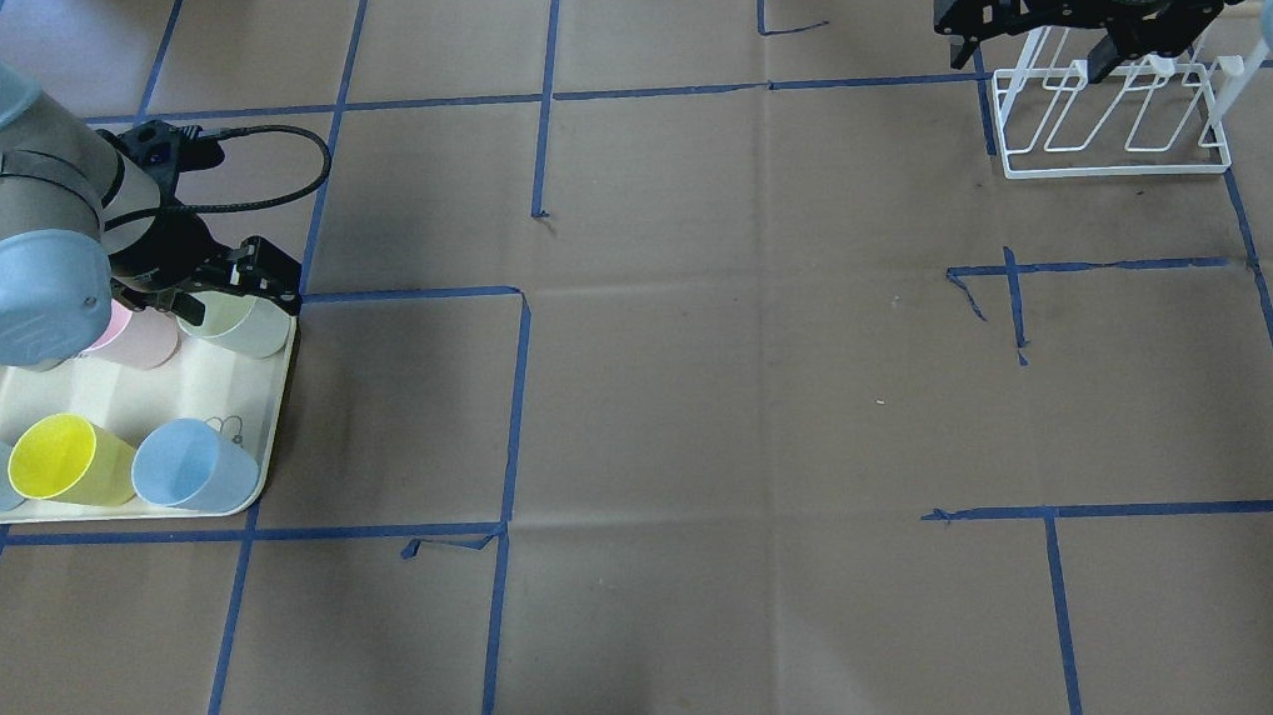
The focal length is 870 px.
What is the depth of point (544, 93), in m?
0.993
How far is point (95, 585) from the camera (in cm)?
79.9
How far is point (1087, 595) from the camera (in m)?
0.746
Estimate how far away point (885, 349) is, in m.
0.846
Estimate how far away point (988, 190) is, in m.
0.911
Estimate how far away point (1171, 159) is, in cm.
91.3
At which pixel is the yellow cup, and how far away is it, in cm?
(56, 456), 80.0 cm
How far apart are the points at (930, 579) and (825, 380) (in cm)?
20.1
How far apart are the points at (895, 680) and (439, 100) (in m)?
0.771
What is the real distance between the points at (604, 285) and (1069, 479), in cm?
48.3
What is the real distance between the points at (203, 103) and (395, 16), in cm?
24.4
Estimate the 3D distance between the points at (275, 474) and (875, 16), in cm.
79.6
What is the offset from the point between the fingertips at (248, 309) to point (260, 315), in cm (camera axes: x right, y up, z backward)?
-0.3, -0.6, -2.5
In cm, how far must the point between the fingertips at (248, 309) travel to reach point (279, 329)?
5.8
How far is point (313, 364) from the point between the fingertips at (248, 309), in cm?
9.2
